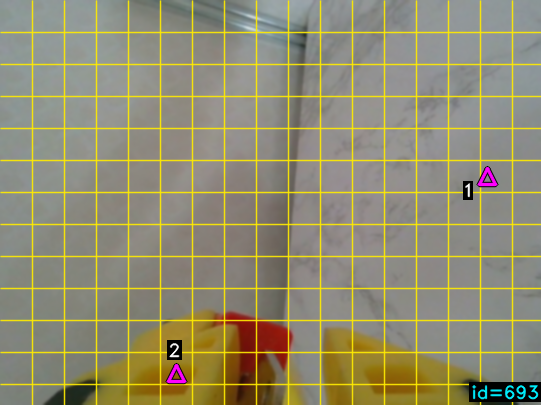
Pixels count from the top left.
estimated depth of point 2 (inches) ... 2.9
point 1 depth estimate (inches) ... 9.1
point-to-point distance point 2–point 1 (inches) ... 9.1
